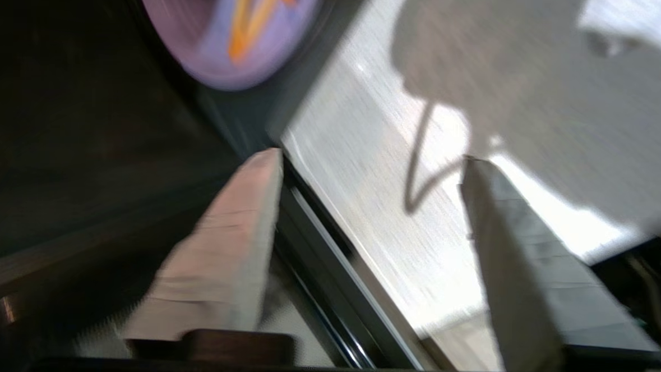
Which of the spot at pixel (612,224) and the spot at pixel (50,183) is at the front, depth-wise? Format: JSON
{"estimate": "spot at pixel (612,224)"}
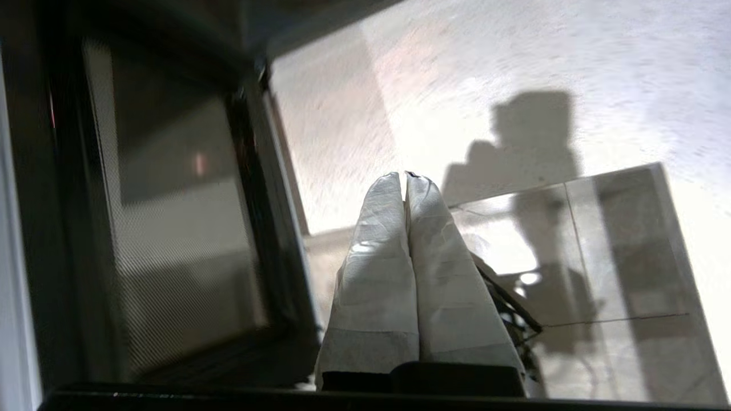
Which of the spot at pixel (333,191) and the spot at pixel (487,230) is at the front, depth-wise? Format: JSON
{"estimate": "spot at pixel (487,230)"}
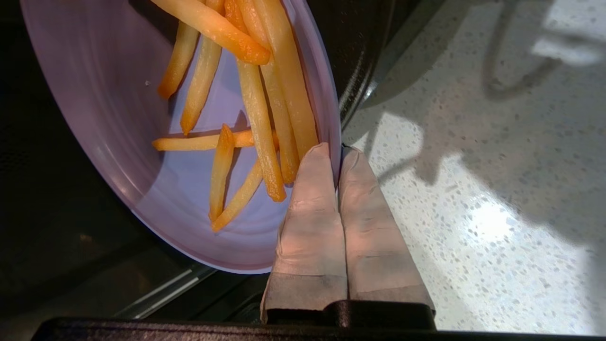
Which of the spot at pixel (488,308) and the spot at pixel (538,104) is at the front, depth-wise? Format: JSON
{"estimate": "spot at pixel (538,104)"}
